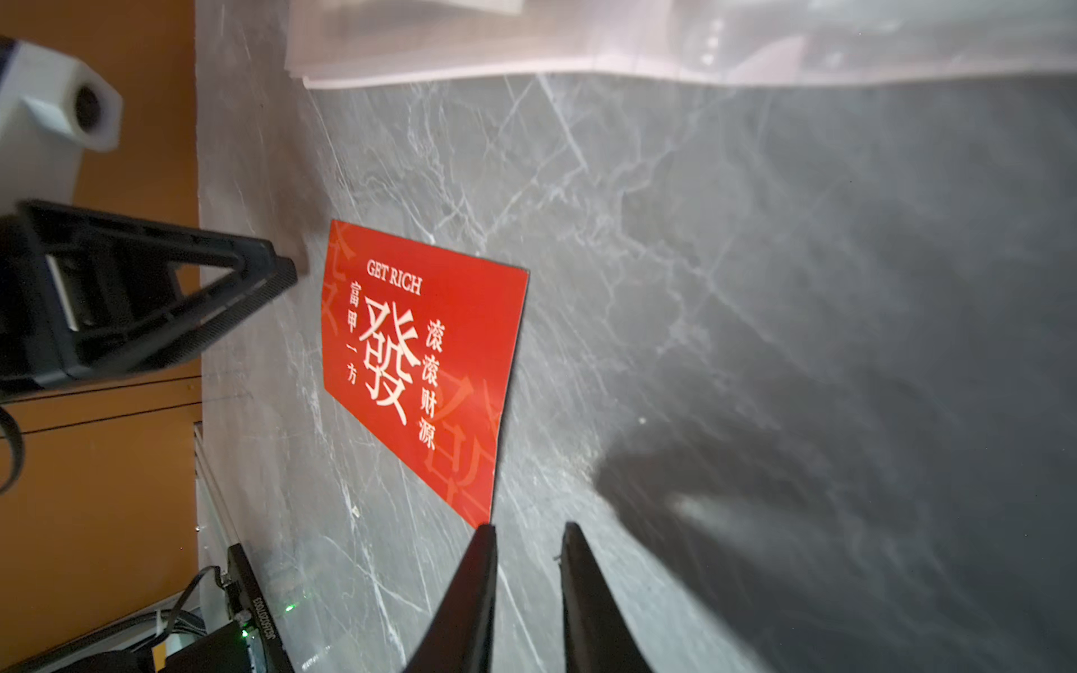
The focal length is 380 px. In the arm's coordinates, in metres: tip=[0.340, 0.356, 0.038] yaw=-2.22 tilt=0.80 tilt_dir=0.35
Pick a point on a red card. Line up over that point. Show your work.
Red card: pixel (420, 307)
Spot straight below the gripper: (579, 507)
Gap right in the picture ≈ -0.077 m
Gap up in the picture ≈ 0.055 m
Picture right, in the arm's axes = (cos(yaw), sin(yaw)) = (cos(-2.22), sin(-2.22)) = (-0.605, -0.797)
Picture up, in the arm's axes = (-sin(yaw), cos(yaw)) = (0.797, -0.605)
Move = gap right * picture right + gap up * picture up = -0.077 * (-0.605, -0.797) + 0.055 * (0.797, -0.605) = (0.090, 0.028) m
New position = tip + move = (0.340, 0.356) + (0.090, 0.028) = (0.430, 0.384) m
Distance to move = sqrt(0.090^2 + 0.028^2) = 0.094 m
Already lined up (within 0.02 m)? 0.094 >= 0.02, so no
